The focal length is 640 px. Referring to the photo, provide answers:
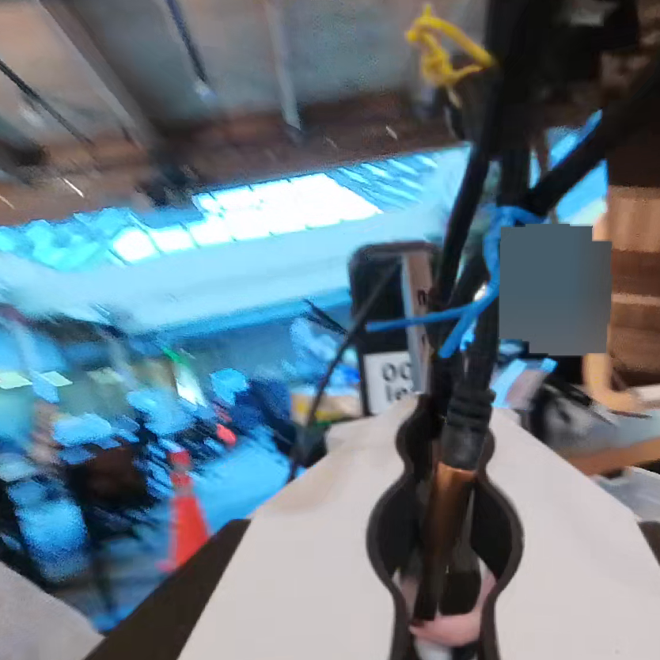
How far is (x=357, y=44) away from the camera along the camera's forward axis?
5.454 m

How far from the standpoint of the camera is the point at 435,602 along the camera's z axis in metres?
0.117

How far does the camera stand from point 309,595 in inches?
3.12

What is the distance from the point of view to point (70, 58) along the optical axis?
17.051 feet

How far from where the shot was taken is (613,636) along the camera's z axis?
66mm

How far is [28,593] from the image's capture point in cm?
36.9
